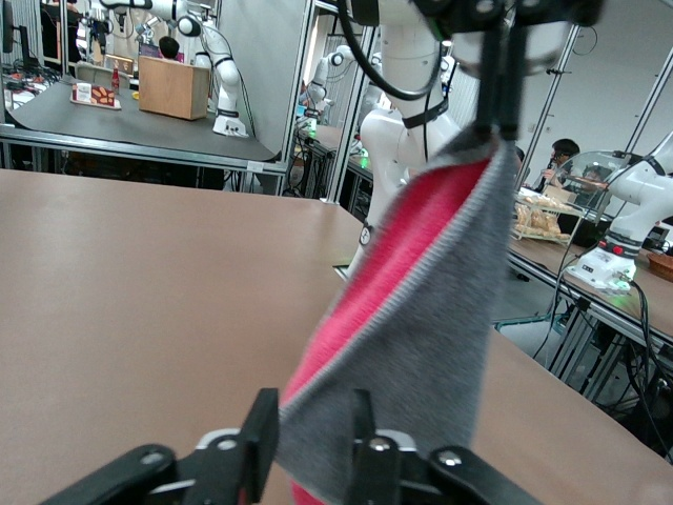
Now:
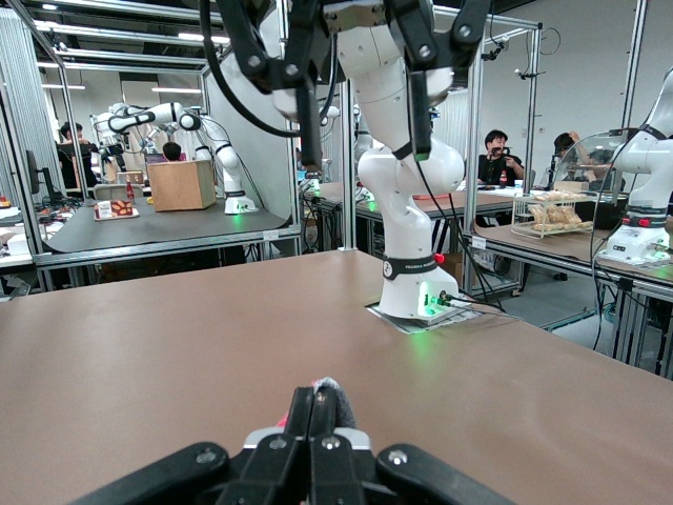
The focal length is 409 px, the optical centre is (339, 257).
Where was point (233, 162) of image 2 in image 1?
[233, 79]
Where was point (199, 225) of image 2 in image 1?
[183, 137]
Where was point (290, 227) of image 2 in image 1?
[277, 164]
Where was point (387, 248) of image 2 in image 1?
[370, 215]
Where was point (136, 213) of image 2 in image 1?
[117, 105]
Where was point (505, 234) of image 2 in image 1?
hidden
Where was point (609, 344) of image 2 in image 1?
[550, 352]
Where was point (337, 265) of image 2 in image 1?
[315, 216]
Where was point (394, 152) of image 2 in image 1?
[405, 118]
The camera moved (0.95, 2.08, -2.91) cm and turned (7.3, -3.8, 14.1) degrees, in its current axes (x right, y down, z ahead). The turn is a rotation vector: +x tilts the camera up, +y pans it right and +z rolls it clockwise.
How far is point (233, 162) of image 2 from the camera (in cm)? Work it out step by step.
Same point in image 1: (233, 79)
Lens distortion: small
Without the rotation = (233, 79) rotated by (-7.3, 3.8, -14.1) degrees = (234, 166)
Parallax in y = 166 − 162 = 4 px, too small to triangulate
Estimated depth ≈ 253.4 cm
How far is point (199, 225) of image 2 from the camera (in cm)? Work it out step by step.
Same point in image 1: (183, 137)
Lens distortion: small
Without the rotation = (183, 137) rotated by (-7.3, 3.8, -14.1) degrees = (199, 230)
Parallax in y = 230 − 225 = 5 px, too small to triangulate
Estimated depth ≈ 227.6 cm
